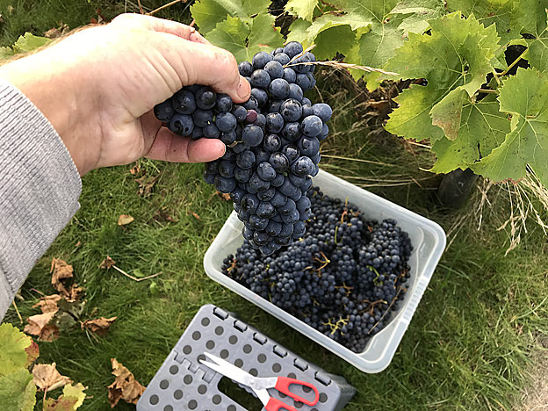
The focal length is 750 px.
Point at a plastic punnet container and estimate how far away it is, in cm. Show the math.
Pixel: (371, 209)
Edges: (204, 262), (430, 276)
Span in pixels = √((430 − 204)² + (276 − 262)²) = 226 px
Physical span ≈ 31.9 cm
Distance = focal length × physical span / span in pixels = 750 × 31.9 / 226 = 105.9 cm
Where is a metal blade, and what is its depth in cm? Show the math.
Pixel: (228, 370)
Edges: (204, 353), (253, 384)
Span in pixels = √((253 − 204)² + (384 − 353)²) = 58 px
Physical span ≈ 7.5 cm
Distance = focal length × physical span / span in pixels = 750 × 7.5 / 58 = 97.0 cm
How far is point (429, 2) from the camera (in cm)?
77.3
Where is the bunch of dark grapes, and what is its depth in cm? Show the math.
Pixel: (260, 141)
Edges: (253, 57), (276, 250)
Span in pixels = √((276 − 253)² + (250 − 57)²) = 194 px
Physical span ≈ 17.7 cm
Distance = focal length × physical span / span in pixels = 750 × 17.7 / 194 = 68.4 cm
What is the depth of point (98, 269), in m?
1.205
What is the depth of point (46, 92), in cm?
66.3
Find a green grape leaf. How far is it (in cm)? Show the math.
Pixel: (442, 73)
Edges: (404, 135), (473, 17)
Span in pixels = √((473 − 404)² + (135 − 17)²) = 137 px
Physical span ≈ 13.3 cm
Distance = focal length × physical span / span in pixels = 750 × 13.3 / 137 = 72.8 cm
